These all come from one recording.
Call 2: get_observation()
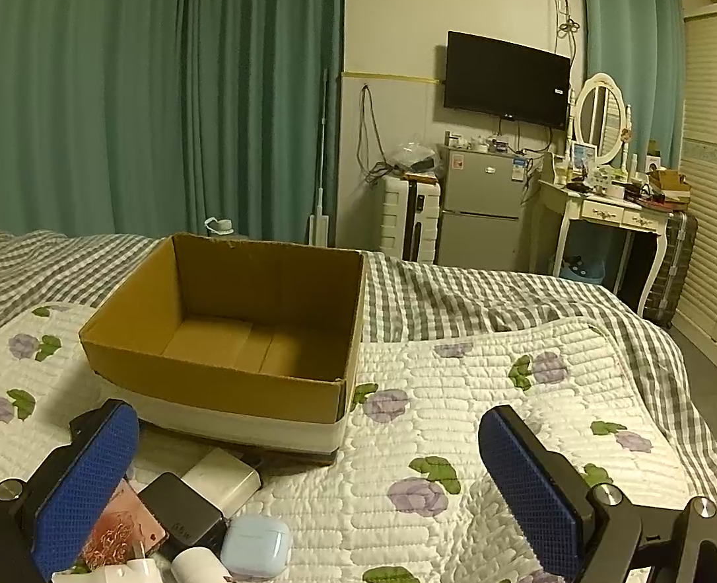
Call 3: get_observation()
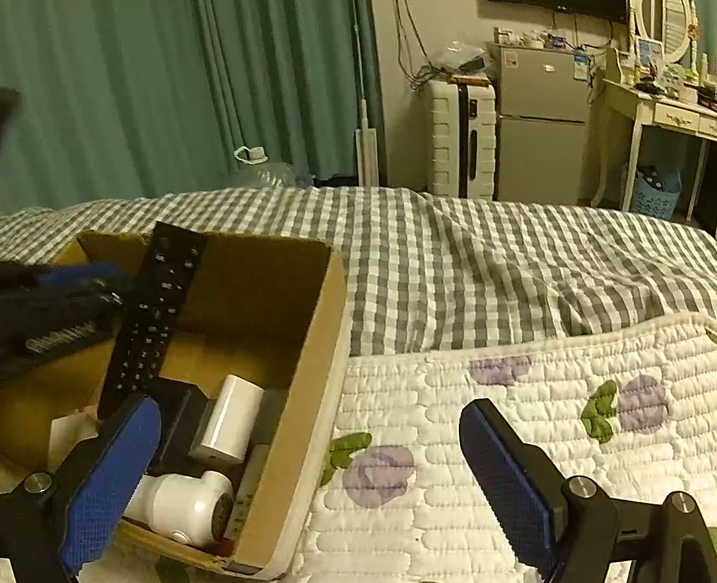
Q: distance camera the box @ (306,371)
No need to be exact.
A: 0.2 m
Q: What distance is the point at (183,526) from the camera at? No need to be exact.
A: 0.2 m
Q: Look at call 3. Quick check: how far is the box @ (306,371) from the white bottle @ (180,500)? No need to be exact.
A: 0.1 m
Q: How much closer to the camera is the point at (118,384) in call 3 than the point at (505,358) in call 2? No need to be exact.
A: 0.2 m
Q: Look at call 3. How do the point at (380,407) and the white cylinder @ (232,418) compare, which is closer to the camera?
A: The white cylinder @ (232,418)
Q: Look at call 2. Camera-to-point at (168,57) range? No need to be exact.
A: 1.8 m
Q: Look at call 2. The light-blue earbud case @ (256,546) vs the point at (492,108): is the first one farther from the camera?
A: No
